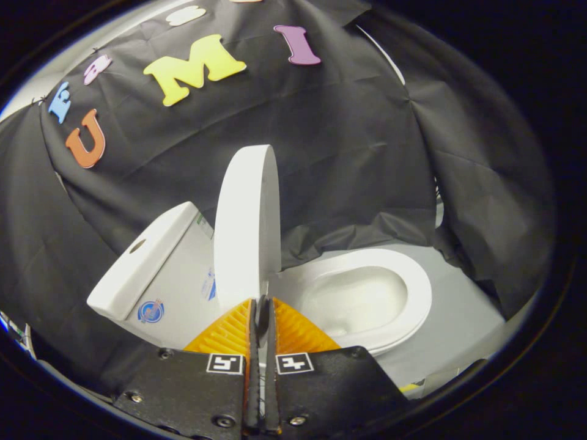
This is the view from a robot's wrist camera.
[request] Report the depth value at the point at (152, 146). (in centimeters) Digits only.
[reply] 70.3
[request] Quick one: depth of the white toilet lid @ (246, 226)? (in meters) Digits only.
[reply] 0.136
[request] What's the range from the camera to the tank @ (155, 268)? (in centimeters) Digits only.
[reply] 26.8
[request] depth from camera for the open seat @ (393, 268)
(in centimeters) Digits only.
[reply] 44.0
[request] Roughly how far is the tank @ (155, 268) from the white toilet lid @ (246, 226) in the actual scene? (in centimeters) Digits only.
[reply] 25.9
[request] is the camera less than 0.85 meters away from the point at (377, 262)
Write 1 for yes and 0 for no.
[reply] 1
